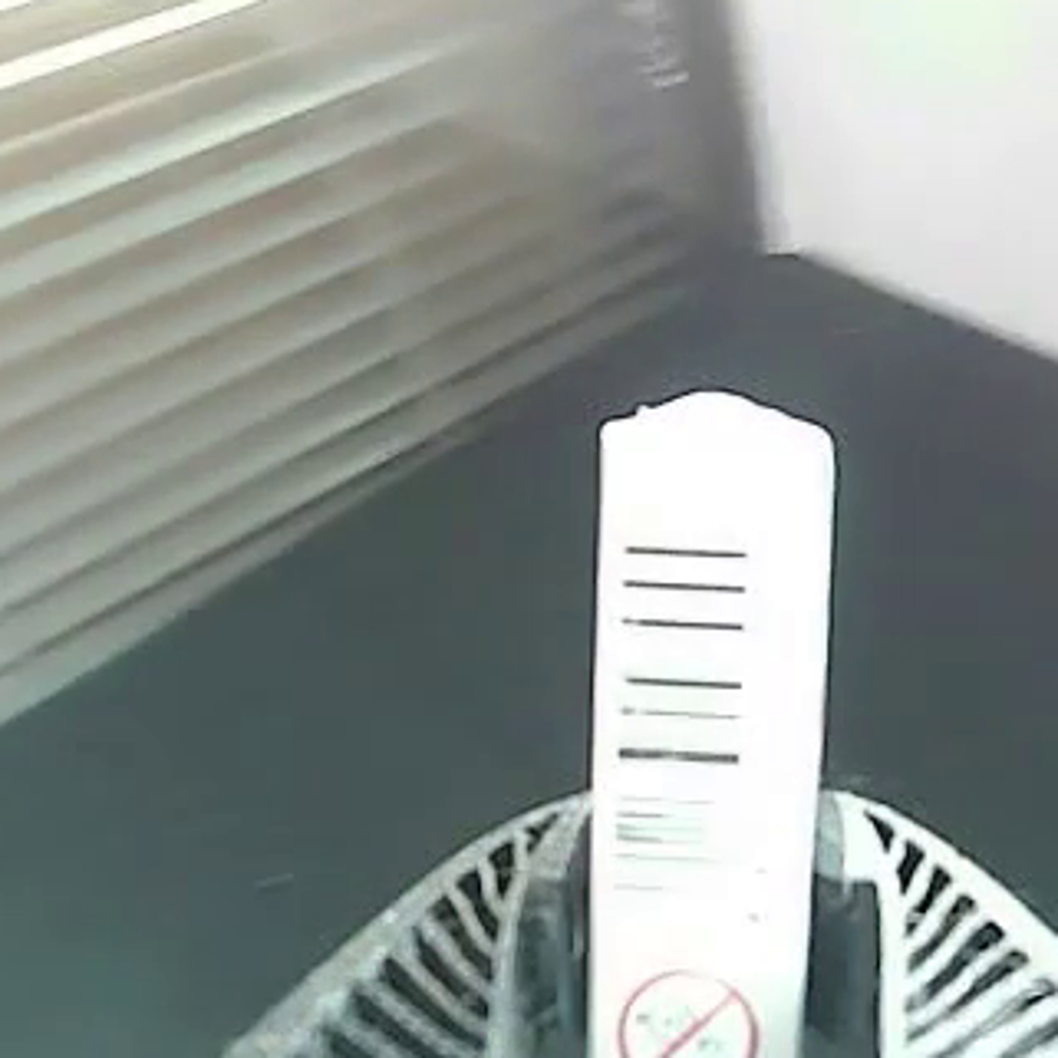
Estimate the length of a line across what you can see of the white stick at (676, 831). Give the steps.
Actual span ≈ 1.8 cm
Opposite edges: (591, 829), (812, 836)
Span in the image = √((812 − 591)² + (836 − 829)²) = 221 px
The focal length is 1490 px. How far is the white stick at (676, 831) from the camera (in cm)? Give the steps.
Distance from the camera = focal length × actual span / span in the image = 1490 × 1.8 / 221 = 12.1 cm
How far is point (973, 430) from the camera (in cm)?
64.6
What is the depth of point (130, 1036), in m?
0.479
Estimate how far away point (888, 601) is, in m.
0.571
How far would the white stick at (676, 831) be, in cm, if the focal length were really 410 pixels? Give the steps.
Distance from the camera = focal length × actual span / span in the image = 410 × 1.8 / 221 = 3.3 cm
